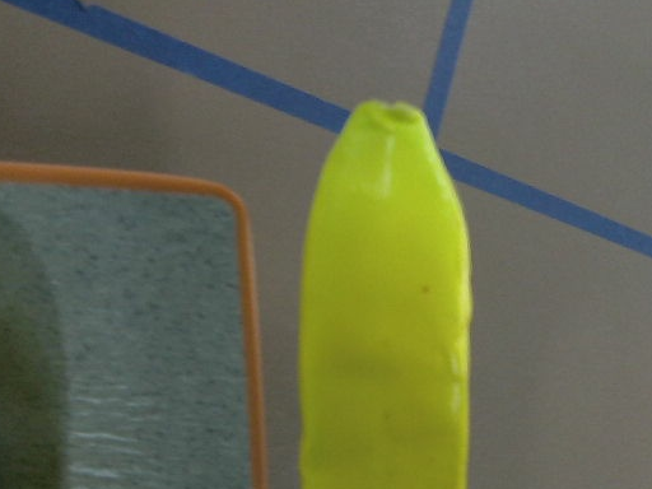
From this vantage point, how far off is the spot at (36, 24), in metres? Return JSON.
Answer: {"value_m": 0.187}
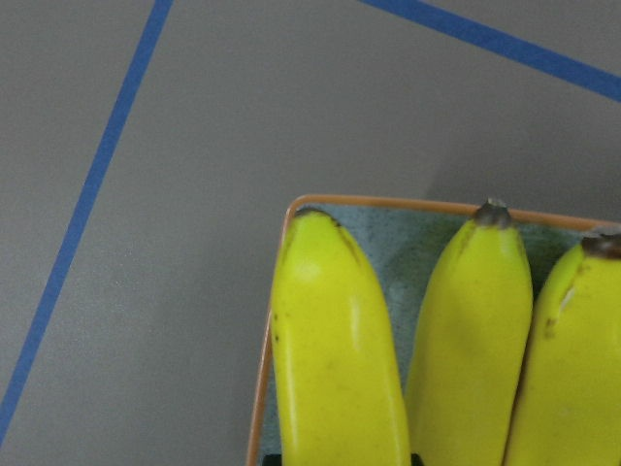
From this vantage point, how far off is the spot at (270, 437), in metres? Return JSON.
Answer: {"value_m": 0.189}
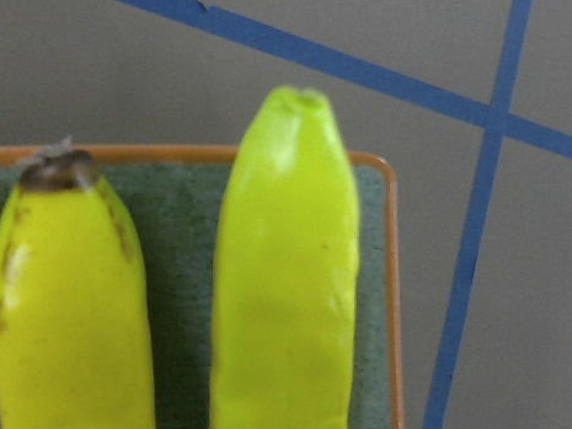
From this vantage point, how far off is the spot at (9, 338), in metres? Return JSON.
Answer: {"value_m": 0.121}
